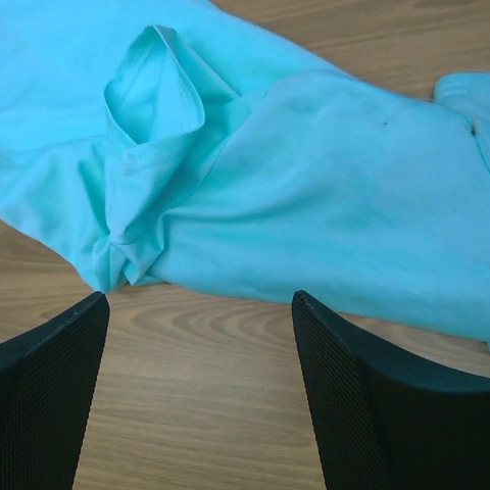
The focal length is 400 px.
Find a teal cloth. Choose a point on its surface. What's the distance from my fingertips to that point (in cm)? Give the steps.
Where the fingertips would meet: pixel (197, 300), depth ≈ 14.9 cm
Teal cloth: pixel (160, 140), depth ≈ 24.8 cm
Forward = object depth - fingertip depth = 24.8 - 14.9 = 9.9 cm
Right of the fingertips ≈ -2.7 cm
Down from the fingertips ≈ -8.6 cm
Straight-line distance = sqrt(forward^2 + right^2 + down^2) = sqrt(9.9^2 + (-2.7)^2 + (-8.6)^2) = 13.4 cm
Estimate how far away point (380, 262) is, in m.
0.233
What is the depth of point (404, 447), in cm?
6.3
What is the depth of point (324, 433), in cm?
10.9
